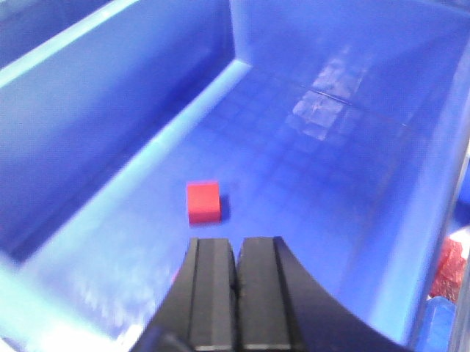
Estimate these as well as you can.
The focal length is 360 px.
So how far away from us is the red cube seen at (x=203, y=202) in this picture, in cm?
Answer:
~39.7cm
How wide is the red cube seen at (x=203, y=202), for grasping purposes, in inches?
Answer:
~1.5in
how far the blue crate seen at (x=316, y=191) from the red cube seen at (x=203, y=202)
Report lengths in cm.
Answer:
~14.4cm
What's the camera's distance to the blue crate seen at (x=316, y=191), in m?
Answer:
~0.447m
